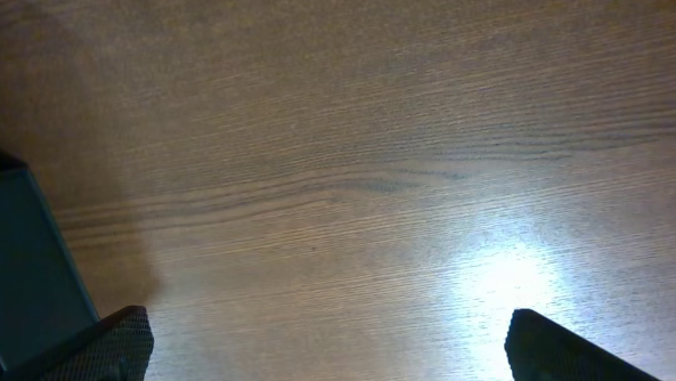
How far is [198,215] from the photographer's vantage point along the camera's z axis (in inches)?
11.43

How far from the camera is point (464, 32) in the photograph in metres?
0.250

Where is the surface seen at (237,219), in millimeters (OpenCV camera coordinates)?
(-80, 23, 291)

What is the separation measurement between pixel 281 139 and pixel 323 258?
0.101 metres

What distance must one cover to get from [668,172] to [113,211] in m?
0.425

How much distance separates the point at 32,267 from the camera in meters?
0.271

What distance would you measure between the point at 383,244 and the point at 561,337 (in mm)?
221

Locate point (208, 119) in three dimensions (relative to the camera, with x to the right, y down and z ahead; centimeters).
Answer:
(-9.5, -5.2, 26.9)

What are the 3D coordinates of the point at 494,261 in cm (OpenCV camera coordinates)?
(12.5, 5.7, 29.9)

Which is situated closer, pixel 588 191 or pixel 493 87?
pixel 493 87

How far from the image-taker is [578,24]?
24.8 cm

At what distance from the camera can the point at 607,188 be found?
280mm

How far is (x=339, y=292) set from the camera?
1.015ft

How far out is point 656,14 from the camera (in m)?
0.246

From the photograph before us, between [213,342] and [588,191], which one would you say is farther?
[213,342]

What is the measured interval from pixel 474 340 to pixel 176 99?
1.023ft

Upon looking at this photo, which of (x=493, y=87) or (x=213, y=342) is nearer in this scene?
(x=493, y=87)

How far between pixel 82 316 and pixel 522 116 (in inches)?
15.22

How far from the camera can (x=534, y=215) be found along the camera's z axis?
28.7 cm

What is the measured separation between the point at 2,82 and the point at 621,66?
1.441 feet

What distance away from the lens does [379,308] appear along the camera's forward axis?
313mm
